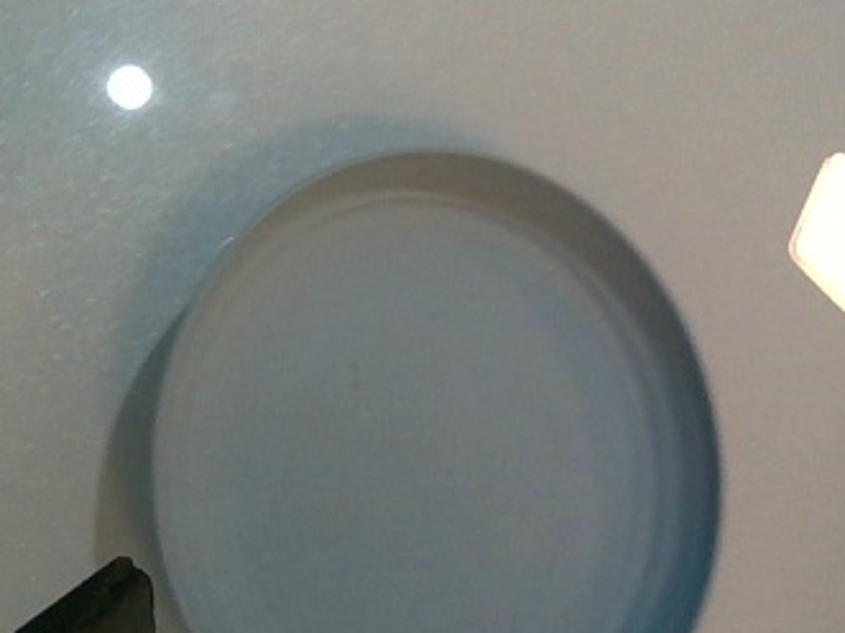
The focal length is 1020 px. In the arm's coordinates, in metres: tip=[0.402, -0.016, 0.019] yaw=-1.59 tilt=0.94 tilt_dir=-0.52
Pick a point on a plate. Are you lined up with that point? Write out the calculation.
Plate: pixel (427, 488)
Where the gripper would land if it went straight down: (60, 631)
Error right in the image ≈ 0.106 m
Error up in the image ≈ 0.049 m
Image right, in the arm's axes = (cos(yaw), sin(yaw)) = (cos(-1.59), sin(-1.59)) = (-0.019, -1.000)
Image up, in the arm's axes = (-sin(yaw), cos(yaw)) = (1.000, -0.019)
Move = error right · image right + error up · image up = 0.106 · (-0.019, -1.000) + 0.049 · (1.000, -0.019) = (0.047, -0.107) m
Target = tip + move = (0.402, -0.016) + (0.047, -0.107) = (0.449, -0.123) m
Length of the move = √(0.047² + (-0.107)²) = 0.117 m
Lined up (within 0.02 m)? 0.117 ≥ 0.02, so no
